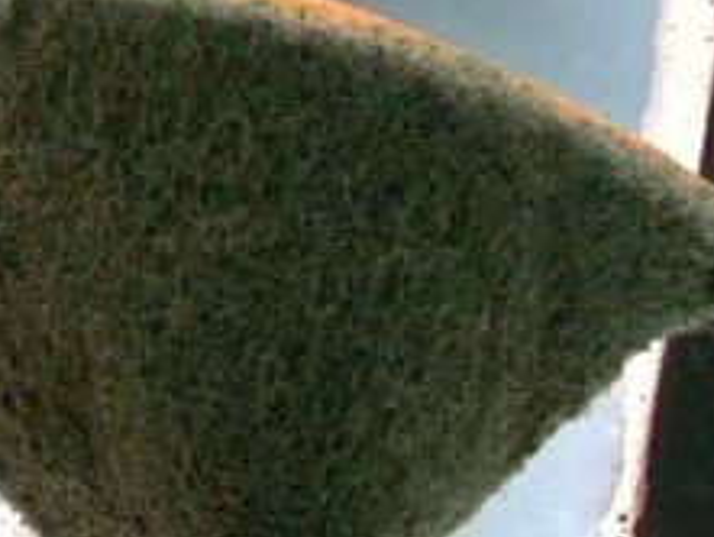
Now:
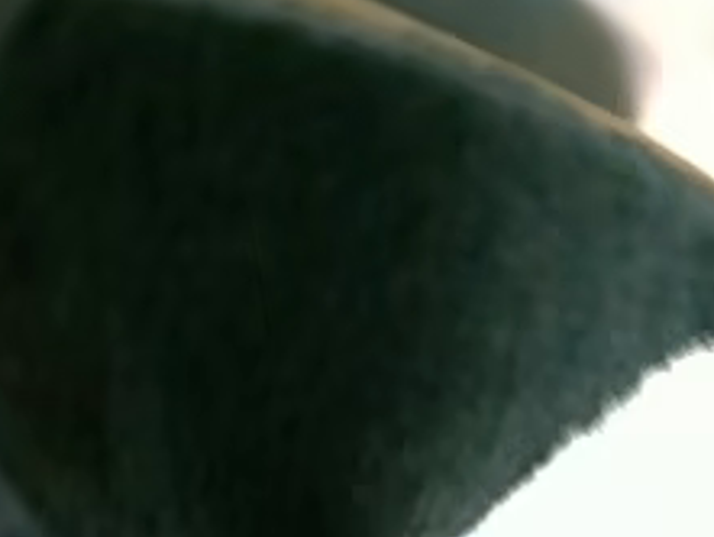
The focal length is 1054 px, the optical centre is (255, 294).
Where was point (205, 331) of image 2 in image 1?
moved
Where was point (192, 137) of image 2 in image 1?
moved
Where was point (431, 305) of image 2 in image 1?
moved
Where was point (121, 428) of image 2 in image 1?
moved
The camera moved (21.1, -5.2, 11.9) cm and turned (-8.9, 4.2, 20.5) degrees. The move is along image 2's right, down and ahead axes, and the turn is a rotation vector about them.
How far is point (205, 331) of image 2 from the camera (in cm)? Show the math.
Match in image 1: it moved, so can't triangulate
Depth by eye ~ 8.2 cm
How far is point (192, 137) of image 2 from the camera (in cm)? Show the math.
Match in image 1: it moved, so can't triangulate
Depth by eye ~ 8.4 cm
